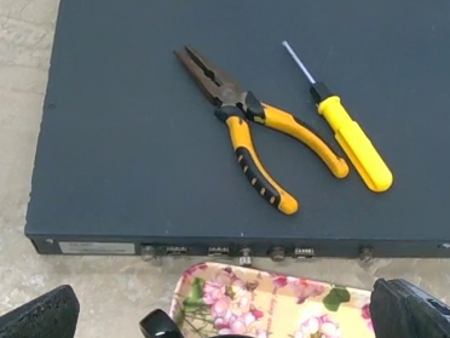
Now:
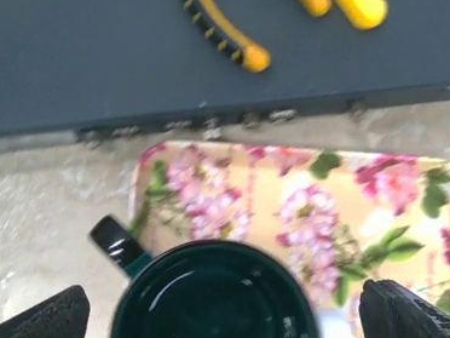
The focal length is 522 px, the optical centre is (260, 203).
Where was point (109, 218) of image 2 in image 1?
[159, 310]
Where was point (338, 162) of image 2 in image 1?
[347, 298]
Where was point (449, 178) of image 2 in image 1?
hidden
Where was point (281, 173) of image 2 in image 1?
[298, 301]
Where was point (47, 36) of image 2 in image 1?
[130, 170]
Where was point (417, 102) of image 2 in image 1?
[417, 256]
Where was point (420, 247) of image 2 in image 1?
out of view
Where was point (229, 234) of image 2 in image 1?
out of view
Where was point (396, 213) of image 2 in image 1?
out of view
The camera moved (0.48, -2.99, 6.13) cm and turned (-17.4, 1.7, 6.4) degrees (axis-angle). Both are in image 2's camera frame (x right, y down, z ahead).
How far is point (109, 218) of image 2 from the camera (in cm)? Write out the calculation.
Same point in image 1: (159, 310)
Lens distortion: small
Corrected for the turn = (159, 310) rotated by (17.4, -1.7, -6.4) degrees = (148, 162)
Parallax in y = 162 - 218 = -56 px
Pixels from centre = 162 - 203 = -41 px
Depth = (focal length · move down - pixels from centre · move ahead) / parallax = (522 · (-2.99) - (-41) · 6.13) / (-56) = (-1560.78 - (-251.33)) / (-56) = -1309.45 / (-56) = 23.4 cm
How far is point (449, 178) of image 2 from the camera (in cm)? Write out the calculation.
Same point in image 1: hidden, so can't triangulate
Estimated depth ≈ 33.8 cm
